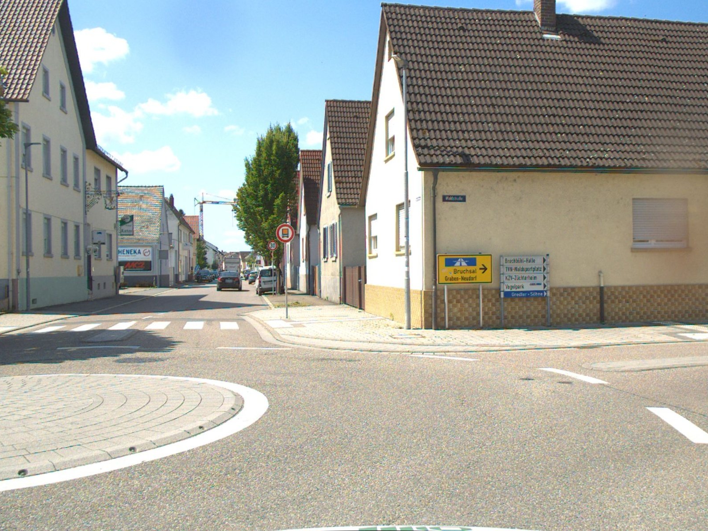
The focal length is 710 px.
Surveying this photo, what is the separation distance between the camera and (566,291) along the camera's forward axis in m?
17.9

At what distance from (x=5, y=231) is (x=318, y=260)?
19.3m

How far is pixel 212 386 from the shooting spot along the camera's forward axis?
8819mm

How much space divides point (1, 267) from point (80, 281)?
9.63 m

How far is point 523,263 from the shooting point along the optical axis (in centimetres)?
1765

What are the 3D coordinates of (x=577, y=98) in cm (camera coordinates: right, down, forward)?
(622, -442, 1965)

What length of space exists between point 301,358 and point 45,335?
9.18 m

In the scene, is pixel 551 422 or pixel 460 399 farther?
pixel 460 399

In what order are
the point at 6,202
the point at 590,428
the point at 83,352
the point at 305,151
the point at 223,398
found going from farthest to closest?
the point at 305,151 > the point at 6,202 > the point at 83,352 > the point at 223,398 > the point at 590,428

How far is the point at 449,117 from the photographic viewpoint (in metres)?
18.5

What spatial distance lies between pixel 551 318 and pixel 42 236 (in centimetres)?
2328

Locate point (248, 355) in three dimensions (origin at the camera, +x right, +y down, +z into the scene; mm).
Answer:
(-1906, 1551, 12943)

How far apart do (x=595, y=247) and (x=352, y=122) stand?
18.2 meters

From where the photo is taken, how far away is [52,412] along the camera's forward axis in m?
7.16

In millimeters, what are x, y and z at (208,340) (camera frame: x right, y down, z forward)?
(-3353, 1639, 16622)

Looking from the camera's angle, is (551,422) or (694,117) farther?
(694,117)

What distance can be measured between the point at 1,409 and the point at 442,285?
37.8 ft

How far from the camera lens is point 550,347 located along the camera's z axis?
14.2 metres

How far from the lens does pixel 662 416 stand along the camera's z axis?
713 cm

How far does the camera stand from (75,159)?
37476 millimetres

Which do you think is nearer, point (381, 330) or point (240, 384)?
point (240, 384)

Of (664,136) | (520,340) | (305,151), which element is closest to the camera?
(520,340)

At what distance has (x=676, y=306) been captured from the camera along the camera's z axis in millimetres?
18471
